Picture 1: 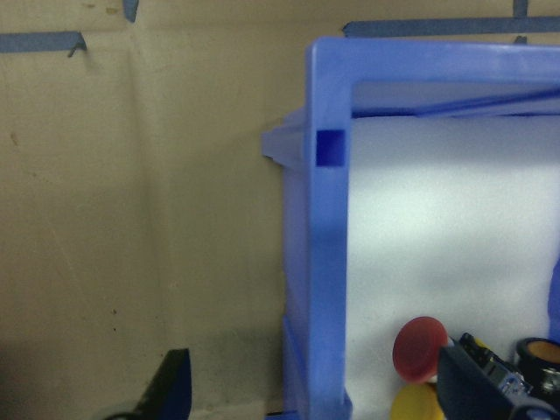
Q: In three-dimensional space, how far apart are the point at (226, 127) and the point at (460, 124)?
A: 14.7 cm
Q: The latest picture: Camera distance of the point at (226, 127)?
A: 23.8 cm
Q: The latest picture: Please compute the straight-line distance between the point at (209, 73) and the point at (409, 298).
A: 19.1 cm
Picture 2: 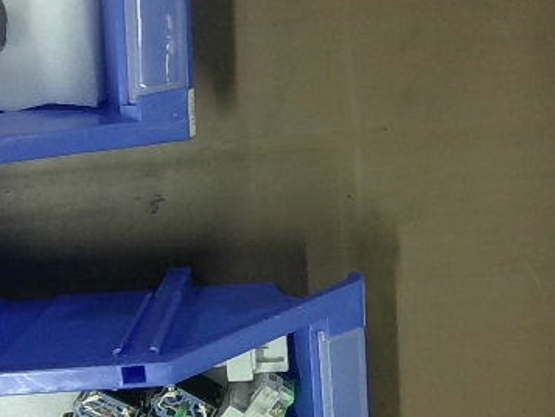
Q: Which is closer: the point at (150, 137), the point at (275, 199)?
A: the point at (150, 137)
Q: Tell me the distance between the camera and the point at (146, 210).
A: 43.7 cm
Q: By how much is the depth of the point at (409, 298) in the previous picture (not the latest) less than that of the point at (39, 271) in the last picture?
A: 17.6 cm
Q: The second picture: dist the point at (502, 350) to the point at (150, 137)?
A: 25.9 cm
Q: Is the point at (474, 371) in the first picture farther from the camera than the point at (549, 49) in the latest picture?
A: no
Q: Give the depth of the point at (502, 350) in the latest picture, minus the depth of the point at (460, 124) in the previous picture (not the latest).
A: 19.9 cm
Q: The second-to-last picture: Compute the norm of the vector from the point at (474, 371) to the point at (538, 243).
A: 19.6 cm
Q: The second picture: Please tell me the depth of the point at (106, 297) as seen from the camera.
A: 43.1 cm
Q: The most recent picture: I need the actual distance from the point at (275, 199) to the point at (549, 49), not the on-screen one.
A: 17.9 cm
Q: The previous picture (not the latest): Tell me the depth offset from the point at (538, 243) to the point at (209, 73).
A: -4.8 cm
